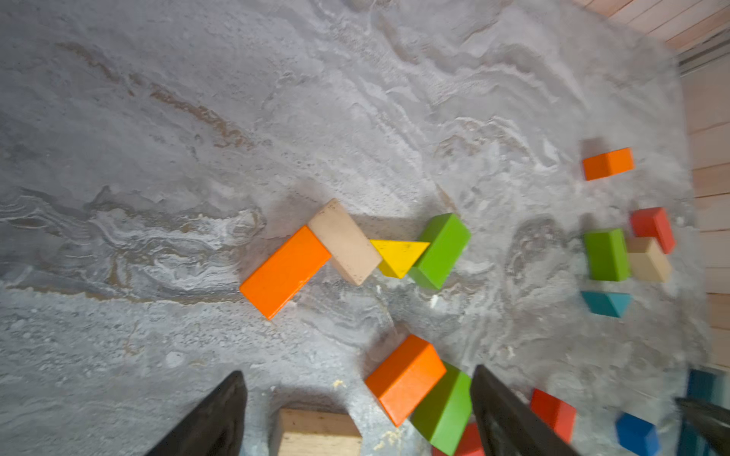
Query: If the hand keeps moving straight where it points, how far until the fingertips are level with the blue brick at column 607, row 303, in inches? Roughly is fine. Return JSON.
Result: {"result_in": 7}
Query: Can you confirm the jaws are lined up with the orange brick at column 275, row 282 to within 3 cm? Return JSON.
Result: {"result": false}
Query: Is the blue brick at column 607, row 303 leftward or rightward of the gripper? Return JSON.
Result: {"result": "right"}
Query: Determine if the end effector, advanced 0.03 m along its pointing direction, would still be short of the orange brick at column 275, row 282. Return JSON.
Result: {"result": true}
